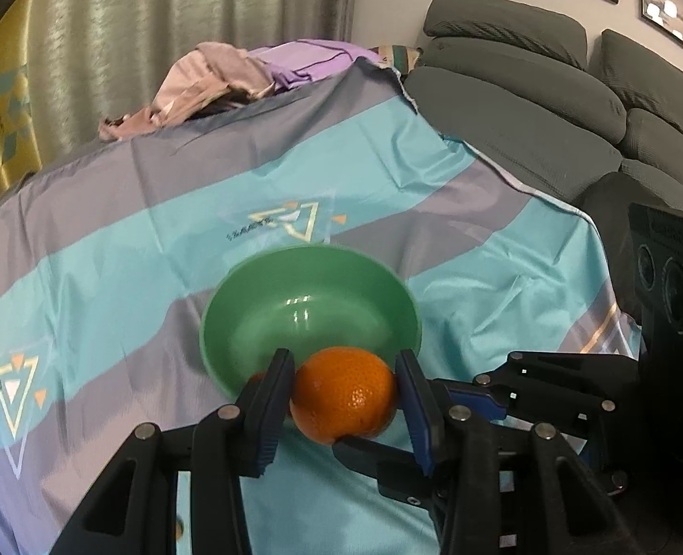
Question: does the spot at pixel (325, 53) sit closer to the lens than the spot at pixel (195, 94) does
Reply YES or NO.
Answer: NO

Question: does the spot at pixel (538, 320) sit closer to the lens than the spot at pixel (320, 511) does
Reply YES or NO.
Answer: NO

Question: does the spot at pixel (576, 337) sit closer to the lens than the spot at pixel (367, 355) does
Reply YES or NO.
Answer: NO

